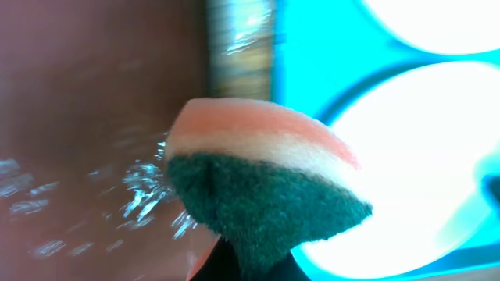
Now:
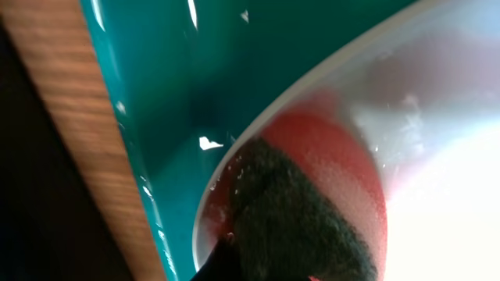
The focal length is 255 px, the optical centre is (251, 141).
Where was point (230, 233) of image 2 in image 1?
on the gripper
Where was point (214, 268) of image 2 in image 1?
on the gripper
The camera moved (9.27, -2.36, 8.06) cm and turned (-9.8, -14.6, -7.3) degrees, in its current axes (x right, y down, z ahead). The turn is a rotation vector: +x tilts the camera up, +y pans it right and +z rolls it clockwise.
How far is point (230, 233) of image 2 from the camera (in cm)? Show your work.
Same point in image 1: it moves with the camera, so can't triangulate
Depth: about 7.2 cm
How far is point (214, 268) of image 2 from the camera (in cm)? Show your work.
Same point in image 1: it moves with the camera, so can't triangulate
Depth: about 5.9 cm
